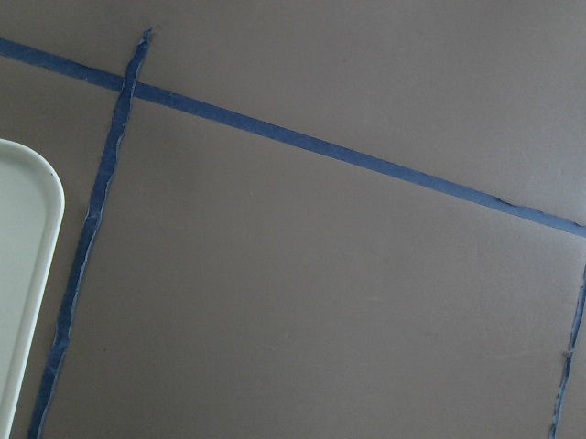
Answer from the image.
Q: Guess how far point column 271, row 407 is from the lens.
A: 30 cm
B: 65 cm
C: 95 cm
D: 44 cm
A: A: 30 cm
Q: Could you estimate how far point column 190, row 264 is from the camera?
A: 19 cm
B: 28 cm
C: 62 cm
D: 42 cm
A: B: 28 cm
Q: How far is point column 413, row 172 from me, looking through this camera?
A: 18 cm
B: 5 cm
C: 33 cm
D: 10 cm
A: C: 33 cm
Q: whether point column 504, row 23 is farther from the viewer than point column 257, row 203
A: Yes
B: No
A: A: Yes
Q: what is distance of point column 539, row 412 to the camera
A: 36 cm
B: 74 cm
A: A: 36 cm
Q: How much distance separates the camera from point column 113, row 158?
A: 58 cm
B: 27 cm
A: B: 27 cm
